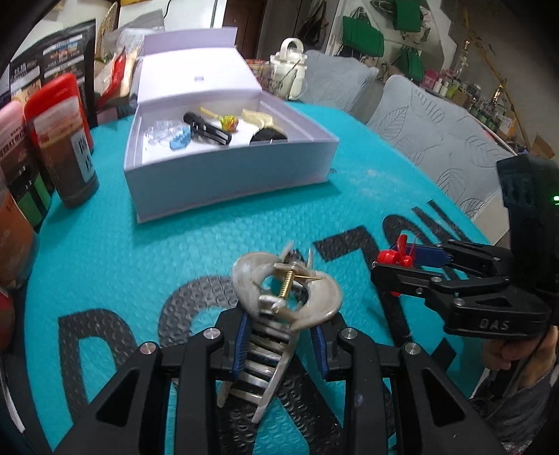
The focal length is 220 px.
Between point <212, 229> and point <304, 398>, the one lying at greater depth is point <212, 229>.
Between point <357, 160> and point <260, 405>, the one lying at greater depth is point <357, 160>.
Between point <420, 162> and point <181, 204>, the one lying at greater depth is point <420, 162>.
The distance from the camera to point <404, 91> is 16.8 in.
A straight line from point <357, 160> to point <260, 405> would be 13.6 in long.
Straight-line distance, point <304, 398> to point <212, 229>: 5.9 in.
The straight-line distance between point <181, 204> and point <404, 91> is 25.2 in.
